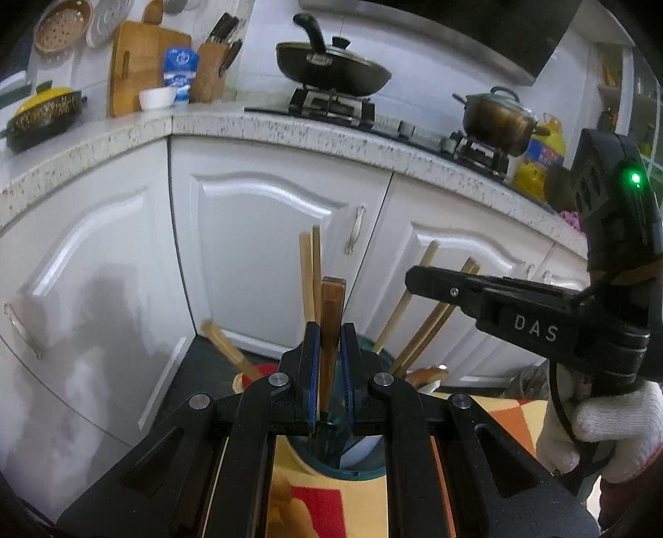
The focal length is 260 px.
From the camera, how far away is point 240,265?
0.583 m

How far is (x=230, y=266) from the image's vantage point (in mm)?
587

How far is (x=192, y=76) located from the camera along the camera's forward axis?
0.508 metres

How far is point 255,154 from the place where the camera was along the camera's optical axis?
0.414 metres

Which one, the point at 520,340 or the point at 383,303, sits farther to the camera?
the point at 383,303

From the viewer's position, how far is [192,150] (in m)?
0.413

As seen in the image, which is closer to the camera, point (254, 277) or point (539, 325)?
point (539, 325)

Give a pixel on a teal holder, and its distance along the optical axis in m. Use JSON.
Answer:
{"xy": [356, 464], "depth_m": 0.161}

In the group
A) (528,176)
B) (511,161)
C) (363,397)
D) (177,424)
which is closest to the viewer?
(177,424)

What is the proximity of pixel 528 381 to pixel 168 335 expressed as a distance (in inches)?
50.71

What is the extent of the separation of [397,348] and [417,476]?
711mm

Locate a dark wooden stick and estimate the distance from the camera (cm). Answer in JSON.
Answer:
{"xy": [332, 315], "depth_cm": 11.2}

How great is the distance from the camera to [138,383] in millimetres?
454

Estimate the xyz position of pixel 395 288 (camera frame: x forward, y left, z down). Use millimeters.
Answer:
(569, -155, 41)

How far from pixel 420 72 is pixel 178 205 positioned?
35.94 inches

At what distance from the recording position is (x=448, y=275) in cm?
13.6

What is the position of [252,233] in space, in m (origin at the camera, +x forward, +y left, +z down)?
(0.523, 0.160, -0.080)

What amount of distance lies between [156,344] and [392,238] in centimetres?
63.5

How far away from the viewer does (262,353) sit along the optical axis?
78.3cm
